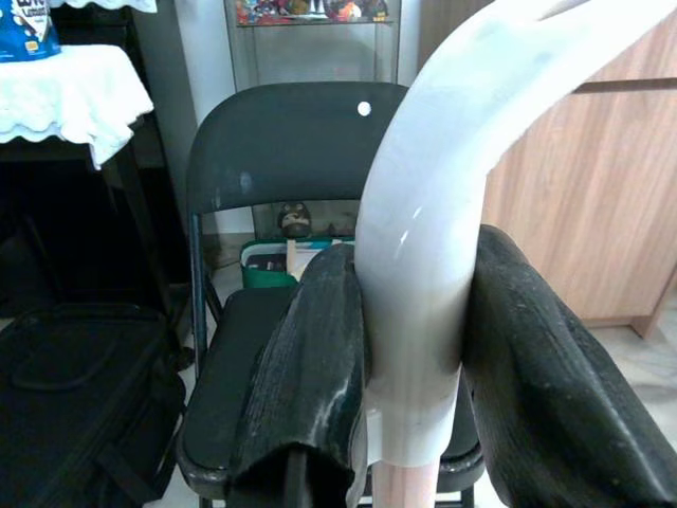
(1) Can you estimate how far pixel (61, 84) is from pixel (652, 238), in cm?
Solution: 125.8 centimetres
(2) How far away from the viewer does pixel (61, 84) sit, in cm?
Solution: 67.7 centimetres
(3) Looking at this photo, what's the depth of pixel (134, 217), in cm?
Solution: 90.9 centimetres
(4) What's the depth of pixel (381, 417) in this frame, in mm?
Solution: 90 millimetres
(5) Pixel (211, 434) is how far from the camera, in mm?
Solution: 538 millimetres
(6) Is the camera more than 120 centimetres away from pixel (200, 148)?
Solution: nope
